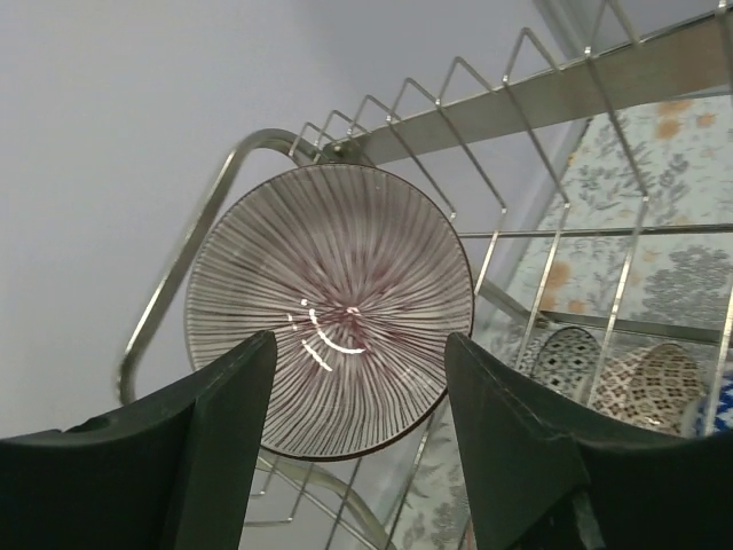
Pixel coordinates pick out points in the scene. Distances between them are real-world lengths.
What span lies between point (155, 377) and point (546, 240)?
49.0cm

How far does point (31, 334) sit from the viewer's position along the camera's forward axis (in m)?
0.345

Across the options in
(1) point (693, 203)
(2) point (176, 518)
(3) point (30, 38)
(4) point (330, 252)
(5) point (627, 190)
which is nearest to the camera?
(2) point (176, 518)

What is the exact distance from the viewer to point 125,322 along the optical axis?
38.1cm

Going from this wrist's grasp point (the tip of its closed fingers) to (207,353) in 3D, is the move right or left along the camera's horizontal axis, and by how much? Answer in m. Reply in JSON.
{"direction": "left", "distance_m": 0.067}

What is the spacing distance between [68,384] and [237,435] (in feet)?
1.123

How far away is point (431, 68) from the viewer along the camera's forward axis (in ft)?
1.650

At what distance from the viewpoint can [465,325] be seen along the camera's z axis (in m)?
0.188

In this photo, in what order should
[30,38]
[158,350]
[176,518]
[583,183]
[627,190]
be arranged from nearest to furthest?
[176,518], [30,38], [158,350], [627,190], [583,183]

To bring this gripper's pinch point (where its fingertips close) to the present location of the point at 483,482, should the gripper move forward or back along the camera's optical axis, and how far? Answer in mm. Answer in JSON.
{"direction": "back", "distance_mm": 46}

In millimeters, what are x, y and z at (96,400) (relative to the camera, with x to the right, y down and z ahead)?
(-235, 103, 381)

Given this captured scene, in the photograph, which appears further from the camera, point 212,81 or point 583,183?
point 583,183

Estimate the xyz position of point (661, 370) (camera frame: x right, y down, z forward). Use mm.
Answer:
(213, 65, 321)

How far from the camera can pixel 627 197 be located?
0.538 m

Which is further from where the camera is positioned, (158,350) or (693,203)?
(693,203)

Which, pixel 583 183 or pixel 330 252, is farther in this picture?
pixel 583 183

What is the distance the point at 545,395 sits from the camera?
9.0 cm

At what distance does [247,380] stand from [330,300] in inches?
4.07

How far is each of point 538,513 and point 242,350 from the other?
8.1cm

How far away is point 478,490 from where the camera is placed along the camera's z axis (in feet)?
0.354

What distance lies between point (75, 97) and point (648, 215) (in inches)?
22.61

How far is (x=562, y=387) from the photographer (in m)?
0.369

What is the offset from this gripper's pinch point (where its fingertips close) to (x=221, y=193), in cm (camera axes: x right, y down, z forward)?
(-8.4, -7.1, 11.5)

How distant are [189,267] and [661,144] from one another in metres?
0.564

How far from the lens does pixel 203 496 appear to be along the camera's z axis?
0.086 meters

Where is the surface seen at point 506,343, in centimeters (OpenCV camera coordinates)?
(17.3, 7.8, 55.9)

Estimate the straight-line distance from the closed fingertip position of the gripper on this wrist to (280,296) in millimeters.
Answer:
75
